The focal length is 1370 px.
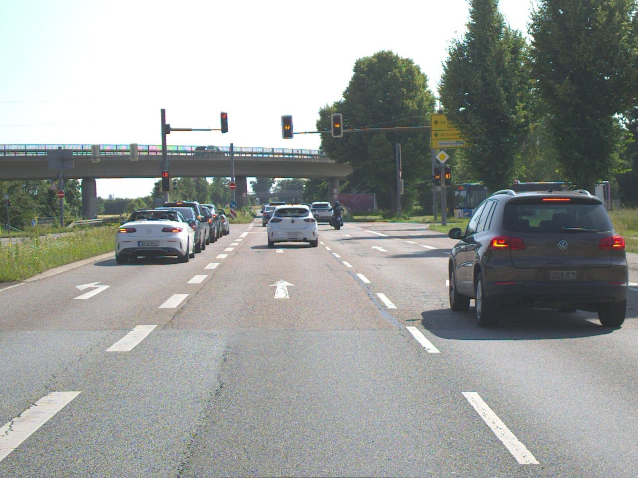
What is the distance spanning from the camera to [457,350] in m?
14.4

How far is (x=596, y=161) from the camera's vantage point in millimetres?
46556

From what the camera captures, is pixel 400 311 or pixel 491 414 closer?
pixel 491 414

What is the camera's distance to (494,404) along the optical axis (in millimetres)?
10440

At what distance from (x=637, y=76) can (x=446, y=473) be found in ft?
128

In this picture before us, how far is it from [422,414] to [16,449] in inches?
119

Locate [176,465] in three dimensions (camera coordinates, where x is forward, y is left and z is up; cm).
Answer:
(803, 84, -132)

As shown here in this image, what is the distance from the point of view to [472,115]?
211 feet

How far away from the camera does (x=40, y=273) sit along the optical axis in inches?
1085

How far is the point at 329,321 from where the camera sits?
1790cm

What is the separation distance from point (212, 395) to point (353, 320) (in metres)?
7.40

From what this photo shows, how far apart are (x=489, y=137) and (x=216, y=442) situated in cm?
5615

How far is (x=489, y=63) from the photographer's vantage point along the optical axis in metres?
64.8

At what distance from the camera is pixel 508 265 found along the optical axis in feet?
50.7

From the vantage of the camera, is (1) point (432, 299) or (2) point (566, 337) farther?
(1) point (432, 299)

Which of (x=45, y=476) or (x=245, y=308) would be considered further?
(x=245, y=308)

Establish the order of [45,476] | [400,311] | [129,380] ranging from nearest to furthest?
1. [45,476]
2. [129,380]
3. [400,311]

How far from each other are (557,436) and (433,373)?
332 centimetres

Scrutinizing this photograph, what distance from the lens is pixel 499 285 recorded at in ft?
52.2

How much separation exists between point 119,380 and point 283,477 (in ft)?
14.5

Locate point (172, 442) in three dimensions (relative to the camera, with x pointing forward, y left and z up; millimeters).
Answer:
(8793, 945, -1302)

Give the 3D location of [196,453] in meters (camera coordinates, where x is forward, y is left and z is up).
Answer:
(8.40, 0.75, -1.31)

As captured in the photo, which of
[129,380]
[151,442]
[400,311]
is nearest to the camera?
[151,442]
